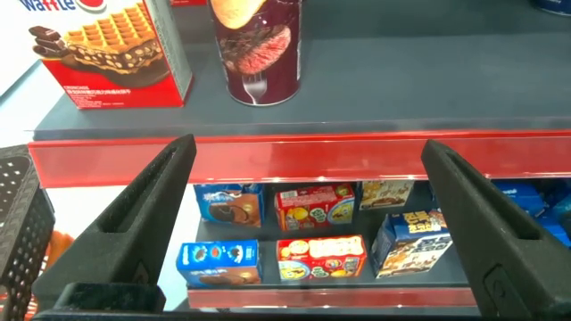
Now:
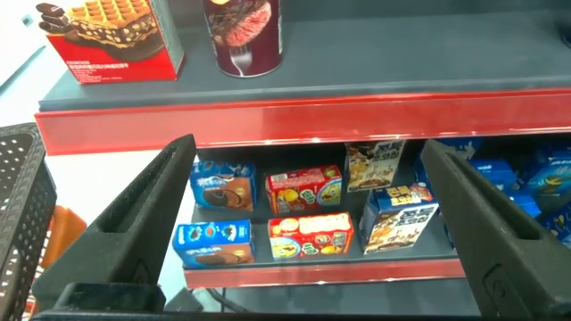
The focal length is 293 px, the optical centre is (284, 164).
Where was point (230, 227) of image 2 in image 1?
[237, 248]
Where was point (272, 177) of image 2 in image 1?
[281, 194]
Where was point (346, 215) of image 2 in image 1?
[359, 238]
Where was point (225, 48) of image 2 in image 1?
[237, 75]
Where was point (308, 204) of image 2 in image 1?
[318, 223]
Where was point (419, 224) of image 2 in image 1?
[437, 251]
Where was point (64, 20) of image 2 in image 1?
[60, 45]
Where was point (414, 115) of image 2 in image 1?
hidden
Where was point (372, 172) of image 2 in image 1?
[386, 191]
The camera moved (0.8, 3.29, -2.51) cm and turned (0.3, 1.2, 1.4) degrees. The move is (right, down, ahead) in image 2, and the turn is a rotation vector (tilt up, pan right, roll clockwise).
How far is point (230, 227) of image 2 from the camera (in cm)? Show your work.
Same point in image 1: (237, 248)
Lens distortion: small
With the camera's turn undone = (237, 248) rotated by (-0.3, -1.2, -1.4) degrees = (233, 251)
Parallax in y = 251 - 227 = 24 px
Pixels from centre = 251 - 164 = 87 px
Depth = (focal length * move down - pixels from centre * move ahead) / parallax = (293 * 3.29 - 87 * (-2.51)) / 24 = (963.97 - (-218.37)) / 24 = 1182.34 / 24 = 49.3 cm
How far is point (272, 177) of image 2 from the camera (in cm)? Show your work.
Same point in image 1: (281, 194)
Lens distortion: small
With the camera's turn undone = (281, 194) rotated by (-0.3, -1.2, -1.4) degrees = (276, 196)
Parallax in y = 196 - 177 = 19 px
Pixels from centre = 196 - 164 = 32 px
Depth = (focal length * move down - pixels from centre * move ahead) / parallax = (293 * 3.29 - 32 * (-2.51)) / 19 = (963.97 - (-80.32)) / 19 = 1044.29 / 19 = 55.0 cm
